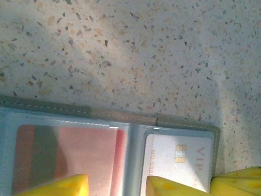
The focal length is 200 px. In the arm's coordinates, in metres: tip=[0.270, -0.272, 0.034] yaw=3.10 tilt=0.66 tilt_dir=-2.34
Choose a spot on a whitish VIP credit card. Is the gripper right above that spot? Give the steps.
Whitish VIP credit card: pixel (181, 154)
Spot straight below the gripper: (102, 175)
Offset right in the picture ≈ 0.055 m
Offset up in the picture ≈ 0.007 m
Picture right, in the arm's axes = (cos(yaw), sin(yaw)) = (cos(3.10), sin(3.10)) = (-0.999, 0.042)
Picture up, in the arm's axes = (-sin(yaw), cos(yaw)) = (-0.042, -0.999)
Move = offset right · picture right + offset up · picture up = 0.055 · (-0.999, 0.042) + 0.007 · (-0.042, -0.999) = (-0.055, -0.005) m
Goal = tip + move = (0.270, -0.272) + (-0.055, -0.005) = (0.215, -0.277) m
Length of the move = √((-0.055)² + (-0.005)²) = 0.055 m
Lined up (within 0.02 m)? 0.055 ≥ 0.02, so no
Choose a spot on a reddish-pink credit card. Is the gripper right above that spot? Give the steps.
Reddish-pink credit card: pixel (78, 149)
Spot straight below the gripper: (102, 175)
Offset right in the picture ≈ -0.013 m
Offset up in the picture ≈ 0.015 m
Picture right, in the arm's axes = (cos(yaw), sin(yaw)) = (cos(3.10), sin(3.10)) = (-0.999, 0.042)
Picture up, in the arm's axes = (-sin(yaw), cos(yaw)) = (-0.042, -0.999)
Move = offset right · picture right + offset up · picture up = -0.013 · (-0.999, 0.042) + 0.015 · (-0.042, -0.999) = (0.012, -0.016) m
Goal = tip + move = (0.270, -0.272) + (0.012, -0.016) = (0.282, -0.288) m
Length of the move = √(0.012² + (-0.016)²) = 0.02000 m
Lined up (within 0.02 m)? 0.02000 ≥ 0.02, so no
